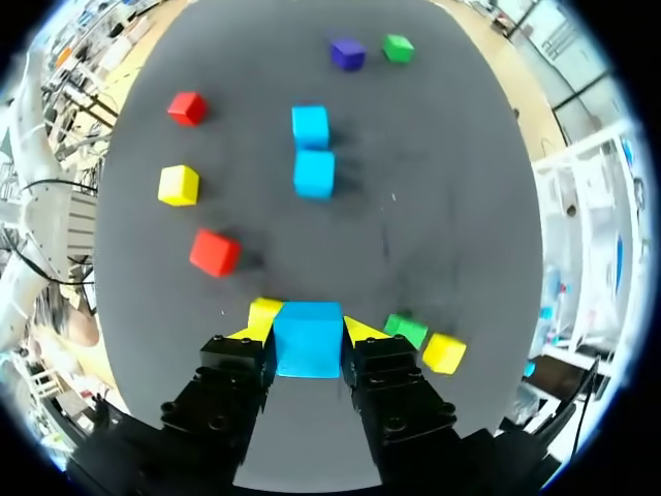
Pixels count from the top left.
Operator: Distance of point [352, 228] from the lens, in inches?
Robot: 7.7 in.
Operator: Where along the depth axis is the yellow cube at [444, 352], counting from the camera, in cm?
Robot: 16.4 cm.
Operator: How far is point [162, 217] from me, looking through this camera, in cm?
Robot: 19.2 cm.
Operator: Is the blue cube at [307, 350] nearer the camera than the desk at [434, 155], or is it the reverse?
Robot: The blue cube.
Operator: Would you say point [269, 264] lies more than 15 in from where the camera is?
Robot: No.
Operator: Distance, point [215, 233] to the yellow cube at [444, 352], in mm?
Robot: 251 mm.
